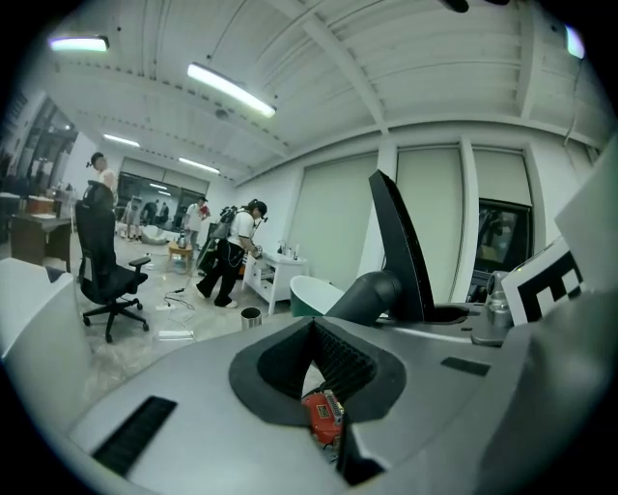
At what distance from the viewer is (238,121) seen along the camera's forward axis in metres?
1.859

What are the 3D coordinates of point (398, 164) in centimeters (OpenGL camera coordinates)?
(112.5, 103.3, -158.3)

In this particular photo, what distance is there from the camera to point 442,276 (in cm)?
115.1

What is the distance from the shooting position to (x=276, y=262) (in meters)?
1.863

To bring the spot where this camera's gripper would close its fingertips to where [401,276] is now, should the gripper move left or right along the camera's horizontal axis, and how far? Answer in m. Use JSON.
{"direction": "right", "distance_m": 0.072}

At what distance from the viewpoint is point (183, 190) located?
12.249 feet

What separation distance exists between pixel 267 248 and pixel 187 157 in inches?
136.47

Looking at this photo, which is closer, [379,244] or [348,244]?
[379,244]

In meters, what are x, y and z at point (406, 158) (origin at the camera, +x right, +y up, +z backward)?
(1.216, 1.112, -1.515)

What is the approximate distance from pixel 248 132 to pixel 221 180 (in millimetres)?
3179

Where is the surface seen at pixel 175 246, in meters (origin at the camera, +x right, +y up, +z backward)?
(-2.629, -0.023, -2.234)

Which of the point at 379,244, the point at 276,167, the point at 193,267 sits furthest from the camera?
the point at 276,167

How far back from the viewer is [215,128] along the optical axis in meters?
2.141

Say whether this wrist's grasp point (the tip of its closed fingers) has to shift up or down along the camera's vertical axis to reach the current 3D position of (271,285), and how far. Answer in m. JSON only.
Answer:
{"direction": "down", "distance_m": 0.496}

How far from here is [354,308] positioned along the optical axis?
110 mm

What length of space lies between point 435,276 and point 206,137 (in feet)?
15.500

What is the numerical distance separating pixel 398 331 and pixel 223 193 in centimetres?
578.1

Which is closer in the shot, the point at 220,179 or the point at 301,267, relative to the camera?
the point at 301,267

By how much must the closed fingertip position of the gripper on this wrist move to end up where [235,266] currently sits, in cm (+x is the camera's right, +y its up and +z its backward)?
(-95.7, -21.6, -159.1)

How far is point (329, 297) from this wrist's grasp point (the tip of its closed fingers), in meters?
1.507

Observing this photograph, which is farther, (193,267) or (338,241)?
(193,267)

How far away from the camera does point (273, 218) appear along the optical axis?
299.2 centimetres

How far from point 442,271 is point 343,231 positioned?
1.302m

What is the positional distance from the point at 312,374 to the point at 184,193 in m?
5.685

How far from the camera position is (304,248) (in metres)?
2.458

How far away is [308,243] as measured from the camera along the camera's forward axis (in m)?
2.415

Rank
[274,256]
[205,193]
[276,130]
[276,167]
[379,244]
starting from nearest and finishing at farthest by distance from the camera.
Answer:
[379,244]
[274,256]
[276,130]
[276,167]
[205,193]
